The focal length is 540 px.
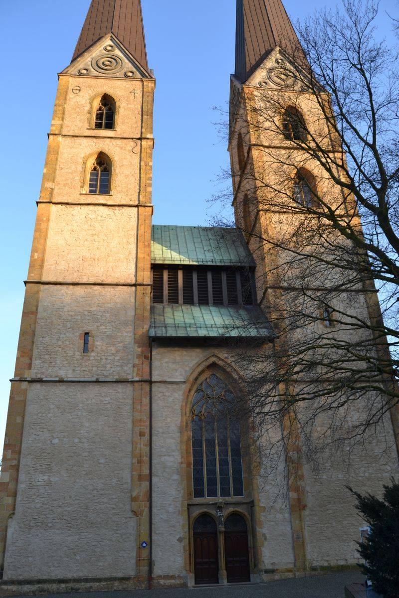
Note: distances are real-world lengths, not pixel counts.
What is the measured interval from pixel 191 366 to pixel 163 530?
4.78 meters

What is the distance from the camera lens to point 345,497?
15719mm

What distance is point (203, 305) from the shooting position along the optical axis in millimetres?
19125

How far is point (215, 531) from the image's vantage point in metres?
15.5

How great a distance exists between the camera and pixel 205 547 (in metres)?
15.3

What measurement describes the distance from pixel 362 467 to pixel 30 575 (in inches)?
378

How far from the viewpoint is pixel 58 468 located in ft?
49.2

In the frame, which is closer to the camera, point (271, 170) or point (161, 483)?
point (161, 483)

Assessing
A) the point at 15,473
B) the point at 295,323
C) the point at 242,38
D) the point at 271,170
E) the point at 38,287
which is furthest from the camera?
the point at 242,38

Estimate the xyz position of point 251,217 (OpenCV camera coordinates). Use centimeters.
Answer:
(205, -327, 2169)

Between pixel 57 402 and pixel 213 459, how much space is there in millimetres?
4892

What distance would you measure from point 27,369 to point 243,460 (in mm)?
6950

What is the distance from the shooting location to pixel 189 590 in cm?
1378

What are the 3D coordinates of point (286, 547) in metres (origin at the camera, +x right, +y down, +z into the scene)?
(2.39, 6.83, 14.97)

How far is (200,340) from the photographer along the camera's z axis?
17281mm

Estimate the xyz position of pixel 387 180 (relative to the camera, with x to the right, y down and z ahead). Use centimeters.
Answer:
(357, -225, 1034)

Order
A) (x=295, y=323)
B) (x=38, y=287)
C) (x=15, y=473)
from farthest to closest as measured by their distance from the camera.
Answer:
(x=38, y=287), (x=15, y=473), (x=295, y=323)

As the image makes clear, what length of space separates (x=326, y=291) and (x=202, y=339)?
675 cm

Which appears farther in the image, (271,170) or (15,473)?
(271,170)

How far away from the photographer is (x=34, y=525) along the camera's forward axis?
562 inches

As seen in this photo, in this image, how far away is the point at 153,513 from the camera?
14.8m

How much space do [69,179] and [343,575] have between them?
15.6m

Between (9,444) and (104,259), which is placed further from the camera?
(104,259)
